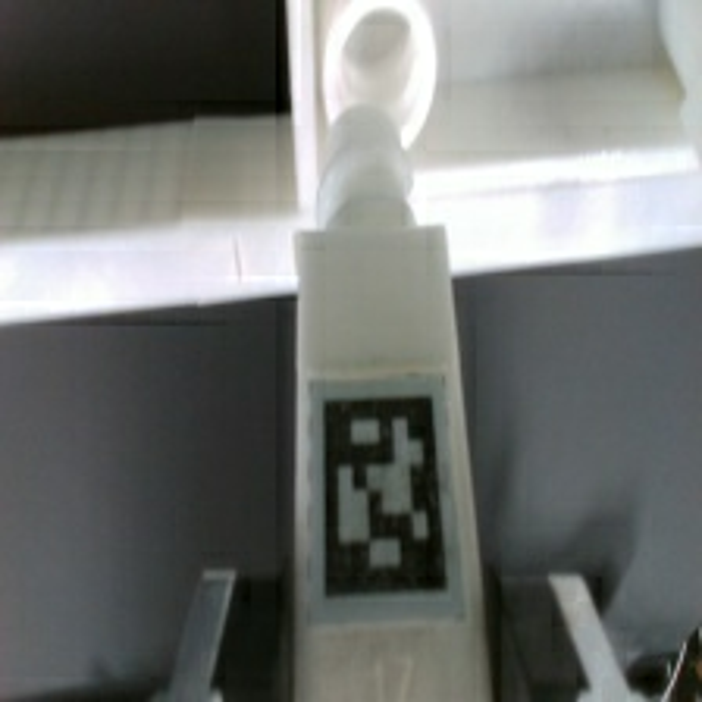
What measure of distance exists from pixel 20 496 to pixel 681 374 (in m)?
0.361

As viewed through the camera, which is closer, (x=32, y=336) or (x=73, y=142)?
(x=73, y=142)

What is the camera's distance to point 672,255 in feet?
0.748

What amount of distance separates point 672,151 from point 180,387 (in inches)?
8.24

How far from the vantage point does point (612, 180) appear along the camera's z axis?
0.166 m

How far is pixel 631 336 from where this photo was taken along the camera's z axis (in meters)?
0.253

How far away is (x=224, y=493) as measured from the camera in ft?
0.931

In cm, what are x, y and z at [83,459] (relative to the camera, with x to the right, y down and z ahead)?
(-14.2, 3.3, 25.9)

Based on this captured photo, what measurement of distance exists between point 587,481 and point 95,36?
0.977 ft

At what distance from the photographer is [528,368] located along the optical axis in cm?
25.7

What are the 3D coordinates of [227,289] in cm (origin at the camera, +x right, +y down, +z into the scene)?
(-4.5, -1.1, 17.2)

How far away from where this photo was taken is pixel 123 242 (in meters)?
0.159

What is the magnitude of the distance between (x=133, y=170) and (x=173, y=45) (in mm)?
28

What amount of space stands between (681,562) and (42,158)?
0.441m

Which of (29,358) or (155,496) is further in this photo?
(155,496)

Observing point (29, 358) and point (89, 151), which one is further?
point (29, 358)

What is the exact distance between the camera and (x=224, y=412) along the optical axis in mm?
251

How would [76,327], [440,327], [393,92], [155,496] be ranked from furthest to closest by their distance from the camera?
1. [155,496]
2. [76,327]
3. [393,92]
4. [440,327]

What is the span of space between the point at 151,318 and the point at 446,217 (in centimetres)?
13.1

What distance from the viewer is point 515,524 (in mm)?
334

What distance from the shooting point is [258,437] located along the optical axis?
26.2 cm

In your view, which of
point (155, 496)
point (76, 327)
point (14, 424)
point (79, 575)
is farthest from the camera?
point (79, 575)

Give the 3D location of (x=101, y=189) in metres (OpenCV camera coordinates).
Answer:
(-0.084, -0.029, 0.165)
